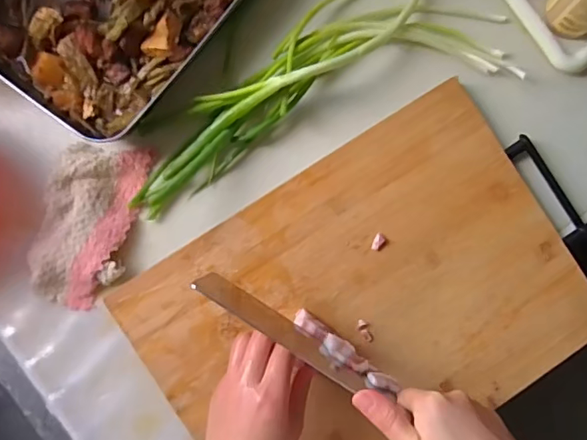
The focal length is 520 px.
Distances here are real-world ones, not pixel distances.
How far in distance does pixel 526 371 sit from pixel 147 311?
369mm

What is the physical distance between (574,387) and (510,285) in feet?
4.183

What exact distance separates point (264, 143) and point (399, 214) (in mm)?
152

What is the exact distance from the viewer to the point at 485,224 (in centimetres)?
49.5

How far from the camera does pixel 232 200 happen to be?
0.541 meters

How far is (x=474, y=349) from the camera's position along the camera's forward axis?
490 mm

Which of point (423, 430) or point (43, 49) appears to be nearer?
point (423, 430)

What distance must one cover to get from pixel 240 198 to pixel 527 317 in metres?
0.310

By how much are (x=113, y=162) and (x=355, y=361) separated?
0.295m

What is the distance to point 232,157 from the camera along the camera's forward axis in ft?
1.737

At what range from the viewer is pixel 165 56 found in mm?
513

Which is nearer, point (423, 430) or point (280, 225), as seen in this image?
point (423, 430)

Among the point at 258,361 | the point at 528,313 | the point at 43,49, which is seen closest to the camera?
the point at 258,361

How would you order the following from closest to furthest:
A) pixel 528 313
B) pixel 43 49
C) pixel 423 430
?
pixel 423 430 < pixel 528 313 < pixel 43 49

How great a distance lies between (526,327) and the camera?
19.05 inches

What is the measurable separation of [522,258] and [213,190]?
315mm

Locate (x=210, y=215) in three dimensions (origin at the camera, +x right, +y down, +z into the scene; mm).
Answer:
(-79, -4, 539)

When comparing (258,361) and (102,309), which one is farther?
(102,309)

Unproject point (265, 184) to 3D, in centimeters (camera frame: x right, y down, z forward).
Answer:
(-2.6, -3.6, 54.5)

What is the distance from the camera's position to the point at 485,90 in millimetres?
522

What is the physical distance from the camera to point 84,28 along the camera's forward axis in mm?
513

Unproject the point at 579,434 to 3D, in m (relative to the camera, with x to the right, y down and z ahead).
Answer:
(0.887, 0.667, 1.490)

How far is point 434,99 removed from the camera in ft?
1.670
